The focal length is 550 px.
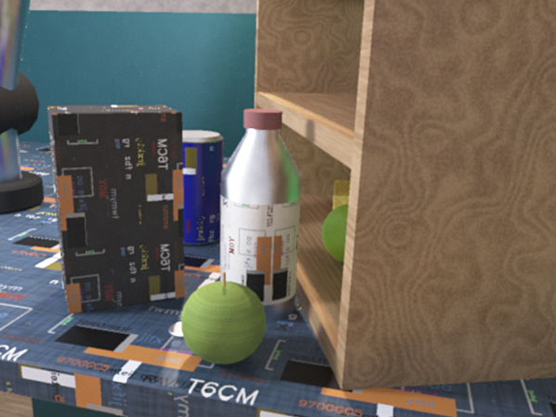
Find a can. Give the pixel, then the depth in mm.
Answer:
(202, 186), 592 mm

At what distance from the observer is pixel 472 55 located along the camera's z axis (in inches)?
12.18

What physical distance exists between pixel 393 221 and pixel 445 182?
0.127 ft

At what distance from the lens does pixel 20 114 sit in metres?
0.721

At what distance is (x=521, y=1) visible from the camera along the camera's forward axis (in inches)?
12.04

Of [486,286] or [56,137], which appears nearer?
[486,286]

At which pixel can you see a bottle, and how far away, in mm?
[262, 214], 418 mm

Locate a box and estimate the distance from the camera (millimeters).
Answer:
(118, 204), 436 millimeters

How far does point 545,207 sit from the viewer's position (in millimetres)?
343

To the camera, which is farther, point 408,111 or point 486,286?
point 486,286

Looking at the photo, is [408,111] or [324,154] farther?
[324,154]

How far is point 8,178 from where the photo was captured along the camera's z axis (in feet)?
2.366

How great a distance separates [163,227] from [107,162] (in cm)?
7.1

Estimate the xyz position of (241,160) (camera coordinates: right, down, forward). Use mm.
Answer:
(-28, -36, 421)

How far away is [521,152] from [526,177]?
0.053 ft

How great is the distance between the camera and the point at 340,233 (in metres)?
0.505

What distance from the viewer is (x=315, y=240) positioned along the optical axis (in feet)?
1.960

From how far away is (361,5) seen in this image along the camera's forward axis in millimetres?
741

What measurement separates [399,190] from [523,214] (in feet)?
0.274

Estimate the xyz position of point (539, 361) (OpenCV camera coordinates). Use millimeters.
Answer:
(179, 105, 375)
